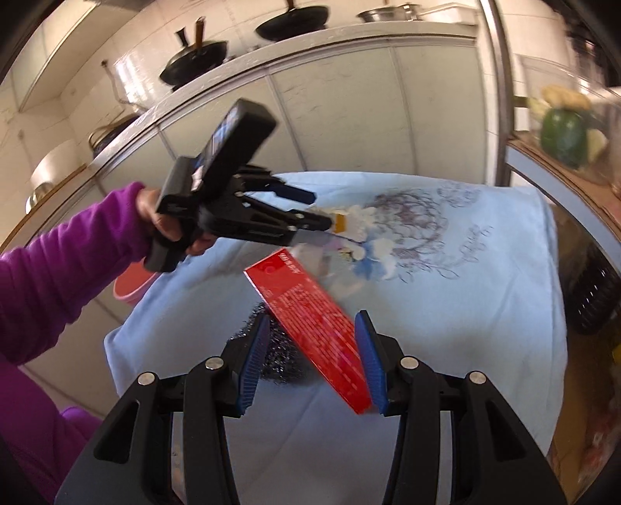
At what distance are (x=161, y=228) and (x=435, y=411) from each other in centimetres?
23.7

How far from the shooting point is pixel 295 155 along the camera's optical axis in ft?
2.421

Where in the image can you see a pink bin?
[132,288]

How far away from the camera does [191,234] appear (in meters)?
0.221

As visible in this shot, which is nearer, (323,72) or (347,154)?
(323,72)

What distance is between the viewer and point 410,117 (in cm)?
66.7

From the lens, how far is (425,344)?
164 millimetres

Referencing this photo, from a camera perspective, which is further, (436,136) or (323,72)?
(436,136)

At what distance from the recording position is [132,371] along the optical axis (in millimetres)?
224

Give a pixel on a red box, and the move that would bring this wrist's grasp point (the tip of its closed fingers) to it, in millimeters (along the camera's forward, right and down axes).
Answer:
[307, 307], offset (36, -4, 0)

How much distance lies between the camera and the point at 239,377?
0.072 meters

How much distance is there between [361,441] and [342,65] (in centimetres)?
81.6

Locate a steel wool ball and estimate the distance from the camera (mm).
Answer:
[280, 361], 166 mm

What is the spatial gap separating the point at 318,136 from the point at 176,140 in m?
0.477

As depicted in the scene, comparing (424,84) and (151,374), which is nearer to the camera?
(151,374)

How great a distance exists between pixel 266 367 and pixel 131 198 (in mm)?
229

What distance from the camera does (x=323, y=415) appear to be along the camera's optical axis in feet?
0.487

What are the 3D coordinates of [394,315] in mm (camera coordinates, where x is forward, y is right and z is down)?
(193, 71, 51)

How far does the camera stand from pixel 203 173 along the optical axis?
16.7 centimetres

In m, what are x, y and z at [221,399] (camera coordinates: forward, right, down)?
(0.062, -0.029, 0.045)
